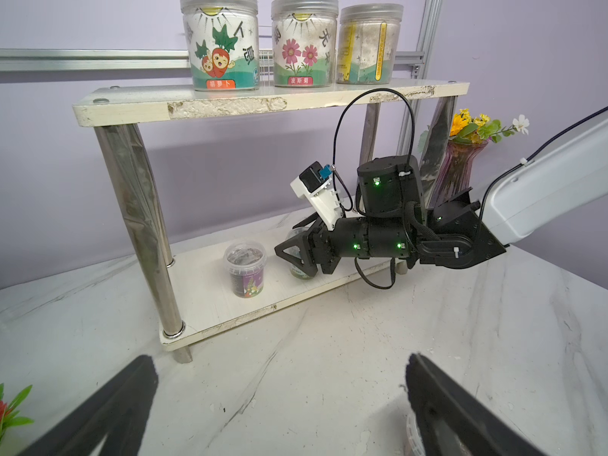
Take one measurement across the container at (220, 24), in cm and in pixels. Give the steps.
Real size: about 7.7 cm
Edge pixels: (187, 45), (258, 43)
Size in the image = sqrt((258 - 187)^2 + (45 - 43)^2) = 71 px
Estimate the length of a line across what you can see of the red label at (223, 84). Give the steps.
Real size: about 3.2 cm
Edge pixels: (206, 84), (235, 84)
Size in the image = 235 - 206 = 29 px
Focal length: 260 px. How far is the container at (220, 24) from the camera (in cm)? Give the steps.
Distance from the camera = focal length * real size / size in the image = 260 * 7.7 / 71 = 28.2 cm
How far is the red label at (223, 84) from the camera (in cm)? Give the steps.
Distance from the camera = focal length * real size / size in the image = 260 * 3.2 / 29 = 28.7 cm
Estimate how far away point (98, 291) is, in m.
0.525
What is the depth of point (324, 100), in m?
0.286
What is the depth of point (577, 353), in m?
0.400
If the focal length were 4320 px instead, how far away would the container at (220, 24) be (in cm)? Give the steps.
Distance from the camera = focal length * real size / size in the image = 4320 * 7.7 / 71 = 468.5 cm
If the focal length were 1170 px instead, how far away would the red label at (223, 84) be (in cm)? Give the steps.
Distance from the camera = focal length * real size / size in the image = 1170 * 3.2 / 29 = 129.1 cm
